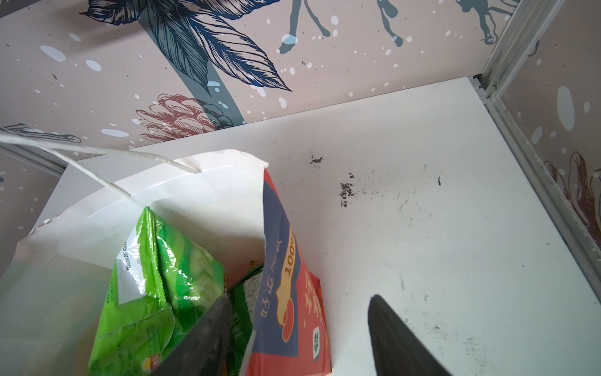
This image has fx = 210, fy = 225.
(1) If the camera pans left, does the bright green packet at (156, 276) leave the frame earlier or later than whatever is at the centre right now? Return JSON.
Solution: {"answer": "later"}
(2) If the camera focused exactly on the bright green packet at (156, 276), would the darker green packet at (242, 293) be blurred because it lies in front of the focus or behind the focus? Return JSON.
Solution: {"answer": "behind the focus"}
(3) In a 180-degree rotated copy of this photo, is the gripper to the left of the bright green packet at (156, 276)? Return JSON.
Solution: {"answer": "yes"}
